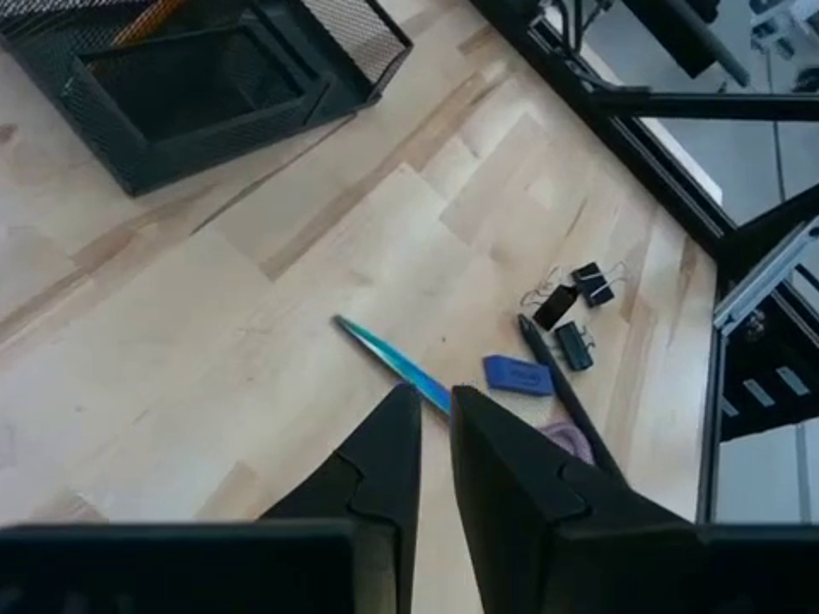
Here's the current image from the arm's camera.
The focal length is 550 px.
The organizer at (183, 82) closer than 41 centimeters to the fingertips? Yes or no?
yes
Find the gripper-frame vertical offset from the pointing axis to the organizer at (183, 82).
up by 7.0 centimeters
